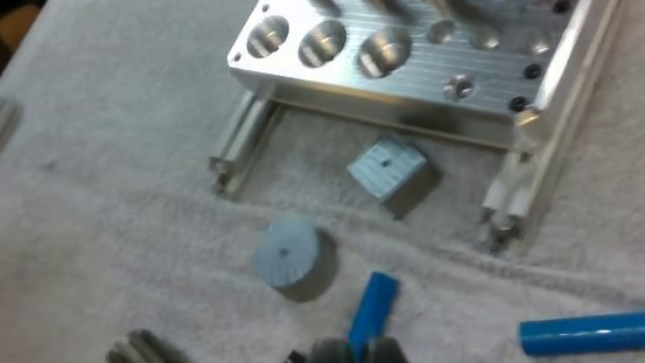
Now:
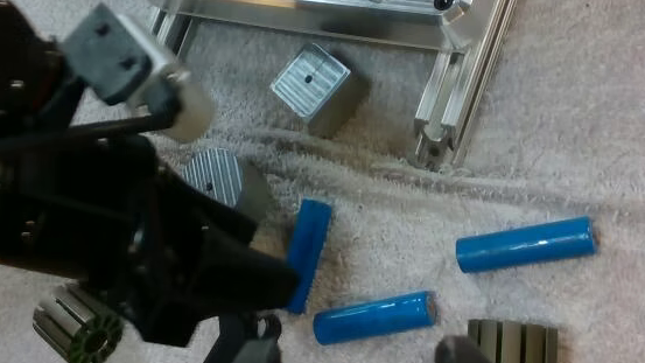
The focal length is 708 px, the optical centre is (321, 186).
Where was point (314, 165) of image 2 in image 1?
[382, 242]
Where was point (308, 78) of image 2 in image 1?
[384, 163]
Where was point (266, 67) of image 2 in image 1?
[343, 152]
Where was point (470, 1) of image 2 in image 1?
[542, 107]
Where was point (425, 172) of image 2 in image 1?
[489, 257]
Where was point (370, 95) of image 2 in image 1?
[440, 185]
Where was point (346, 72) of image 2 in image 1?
[422, 160]
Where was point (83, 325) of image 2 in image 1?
out of view
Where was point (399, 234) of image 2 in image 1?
[461, 313]
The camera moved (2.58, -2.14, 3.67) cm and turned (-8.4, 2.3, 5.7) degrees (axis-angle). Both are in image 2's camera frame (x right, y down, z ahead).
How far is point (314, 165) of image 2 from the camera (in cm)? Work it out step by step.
Match in image 1: (382, 242)
Lens distortion: small
Corrected for the turn = (382, 242) rotated by (8.4, -2.3, -5.7) degrees = (354, 133)
Parallax in x = 354 - 314 = 40 px
Pixels from centre = 354 - 321 = 33 px
Depth = (focal length * move right - pixels from centre * move ahead) / parallax = (708 * 2.58 - 33 * 3.67) / 40 = (1826.64 - 121.11) / 40 = 1705.53 / 40 = 42.6 cm
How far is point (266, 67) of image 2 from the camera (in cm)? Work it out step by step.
Match in image 1: (343, 152)
Lens distortion: small
Corrected for the turn = (343, 152) rotated by (8.4, -2.3, -5.7) degrees = (306, 46)
Parallax in x = 306 - 266 = 40 px
Pixels from centre = 306 - 321 = -15 px
Depth = (focal length * move right - pixels from centre * move ahead) / parallax = (708 * 2.58 - (-15) * 3.67) / 40 = (1826.64 - (-55.05)) / 40 = 1881.69 / 40 = 47.0 cm
